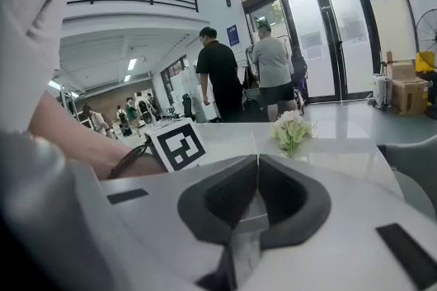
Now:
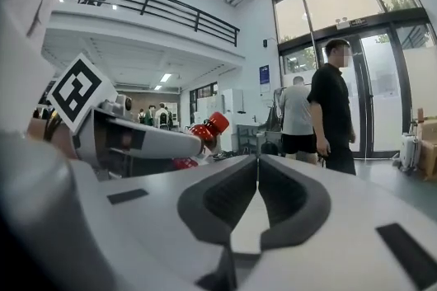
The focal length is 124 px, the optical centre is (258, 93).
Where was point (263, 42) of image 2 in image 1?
[226, 2]
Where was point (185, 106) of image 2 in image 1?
[160, 90]
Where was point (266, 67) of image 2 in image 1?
[234, 27]
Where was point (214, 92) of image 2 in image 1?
[186, 66]
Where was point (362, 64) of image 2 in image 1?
[329, 13]
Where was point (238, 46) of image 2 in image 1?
[200, 11]
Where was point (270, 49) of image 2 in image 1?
[234, 7]
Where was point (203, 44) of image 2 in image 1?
[162, 16]
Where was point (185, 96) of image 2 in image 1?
[158, 79]
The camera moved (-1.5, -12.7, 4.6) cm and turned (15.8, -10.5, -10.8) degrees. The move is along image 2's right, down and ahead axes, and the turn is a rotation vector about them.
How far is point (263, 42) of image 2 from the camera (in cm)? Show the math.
Match in image 1: (226, 2)
Lens distortion: too large to triangulate
Depth by eye ~ 306.6 cm
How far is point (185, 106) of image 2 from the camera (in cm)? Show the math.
Match in image 1: (160, 90)
Lens distortion: too large to triangulate
Depth by eye ~ 562.8 cm
